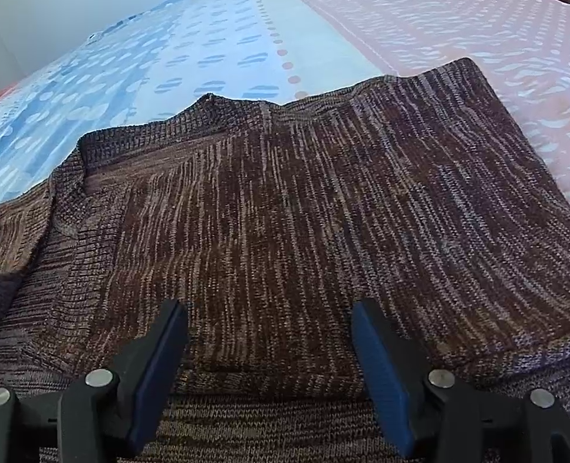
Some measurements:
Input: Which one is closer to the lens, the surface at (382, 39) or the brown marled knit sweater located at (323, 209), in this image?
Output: The brown marled knit sweater located at (323, 209)
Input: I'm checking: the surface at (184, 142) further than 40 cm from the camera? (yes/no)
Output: No
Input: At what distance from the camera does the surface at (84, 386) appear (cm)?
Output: 6.8 cm
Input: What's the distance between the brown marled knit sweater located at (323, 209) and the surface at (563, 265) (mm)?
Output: 100 mm
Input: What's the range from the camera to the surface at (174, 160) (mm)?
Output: 224 mm
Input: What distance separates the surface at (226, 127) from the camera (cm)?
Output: 22.1 cm
